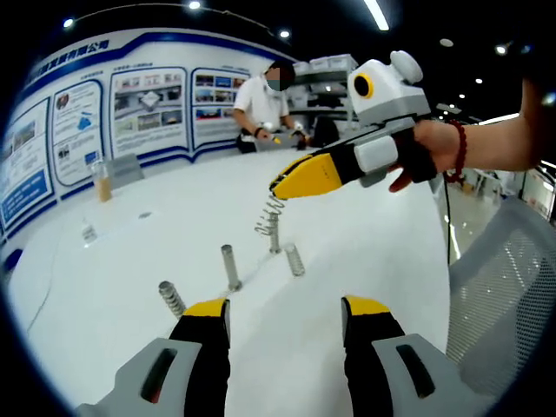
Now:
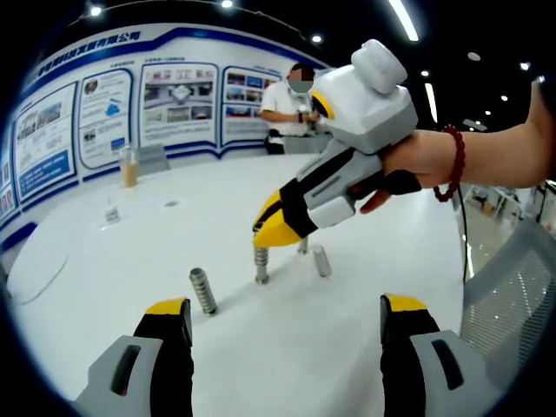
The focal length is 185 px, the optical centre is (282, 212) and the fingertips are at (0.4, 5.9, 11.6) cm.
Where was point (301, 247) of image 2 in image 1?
[272, 246]
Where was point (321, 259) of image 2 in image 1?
[294, 258]
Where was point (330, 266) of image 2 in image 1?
[303, 264]
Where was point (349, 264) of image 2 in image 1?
[324, 259]
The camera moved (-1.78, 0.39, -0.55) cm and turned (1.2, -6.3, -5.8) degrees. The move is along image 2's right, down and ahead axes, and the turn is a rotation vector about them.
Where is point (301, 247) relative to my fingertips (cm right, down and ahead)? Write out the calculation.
In image 1: (272, 246)
Lens distortion: small
Corrected for the turn = (272, 246) rotated by (-1.2, 6.3, 5.8) degrees = (289, 250)
Shift in x = 289 - 301 = -12 px
Pixels from centre = 289 - 282 = 7 px
Depth = (focal length * move right - pixels from centre * move ahead) / shift = (185 * (-1.78) - 7 * (-0.55)) / (-12) = (-329.3 - (-3.85)) / (-12) = -325.45 / (-12) = 27.1 cm
Right of the camera = (x - centre x) * depth / focal length = (301 - 282) * 27.1 / 185 = 2.8 cm
Down from the camera = (y - centre y) * depth / focal length = (247 - 212) * 27.1 / 185 = 5.1 cm
From the fingertips = (right, down, depth) - fingertips = (2.8, 5.1, 27.1) - (0.4, 5.9, 11.6) = (2.4, -0.8, 15.5) cm
Between the fingers? no
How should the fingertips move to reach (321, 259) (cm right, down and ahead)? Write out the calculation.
In image 1: (294, 258)
Lens distortion: too large to triangulate
Estimated depth ~ 24.0 cm
Right of the camera ~ 5.3 cm
Down from the camera ~ 6.3 cm
From the fingertips = (right, down, depth) - fingertips = (5.3, 6.3, 24.0) - (0.4, 5.9, 11.6) = (4.9, 0.4, 12.4) cm
Between the fingers? no
